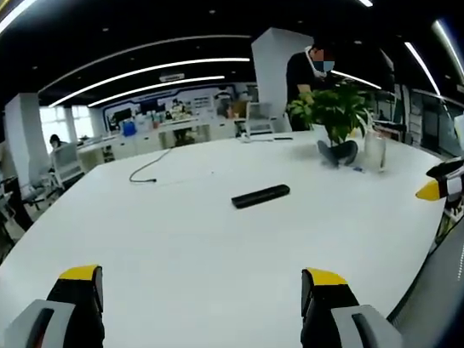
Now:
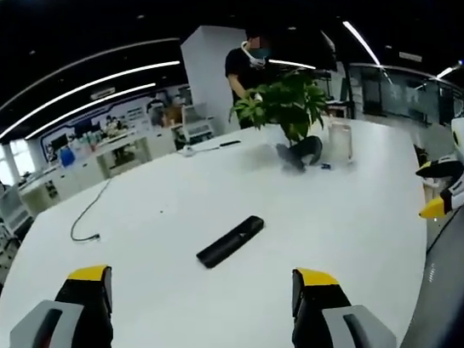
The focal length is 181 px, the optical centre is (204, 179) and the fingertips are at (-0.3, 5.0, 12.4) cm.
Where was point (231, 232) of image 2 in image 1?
[263, 190]
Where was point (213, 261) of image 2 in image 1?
[243, 204]
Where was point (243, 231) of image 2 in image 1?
[273, 192]
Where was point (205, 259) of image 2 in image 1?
[237, 202]
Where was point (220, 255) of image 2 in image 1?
[250, 202]
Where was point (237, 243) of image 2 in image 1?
[266, 198]
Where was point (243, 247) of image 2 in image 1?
[270, 201]
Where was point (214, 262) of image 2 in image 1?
[244, 205]
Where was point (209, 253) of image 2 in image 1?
[241, 199]
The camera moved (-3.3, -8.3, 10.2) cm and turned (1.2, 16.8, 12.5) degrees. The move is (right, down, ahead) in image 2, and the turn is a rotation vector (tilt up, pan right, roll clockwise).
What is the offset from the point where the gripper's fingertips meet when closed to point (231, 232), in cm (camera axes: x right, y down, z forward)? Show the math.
In image 1: (263, 190)
Lens distortion: small
Without the rotation = (263, 190) rotated by (-1.2, -16.8, -12.5) degrees = (210, 186)
Parallax in y = 186 - 232 = -46 px
Pixels from centre = 186 - 179 = 7 px
Depth = (focal length × move down - pixels from centre × move ahead) / parallax = (181 × (-8.3) - 7 × 10.2) / (-46) = (-1502.3 - 71.4) / (-46) = -1573.7 / (-46) = 34.2 cm
Right of the camera ≈ 5.4 cm
Down from the camera ≈ 10.5 cm
From the fingertips = (right, down, depth) - fingertips = (5.4, 10.5, 34.2) - (-0.3, 5.0, 12.4) = (5.7, 5.5, 21.8) cm
Is that point where the fingertips would close? no
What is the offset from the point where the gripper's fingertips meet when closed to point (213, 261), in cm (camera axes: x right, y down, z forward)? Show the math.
In image 1: (243, 204)
Lens distortion: too large to triangulate
Depth by eye ≈ 28.9 cm
Right of the camera ≈ 1.6 cm
Down from the camera ≈ 14.2 cm
From the fingertips = (right, down, depth) - fingertips = (1.6, 14.2, 28.9) - (-0.3, 5.0, 12.4) = (1.9, 9.2, 16.5) cm
Is that point where the fingertips would close? no
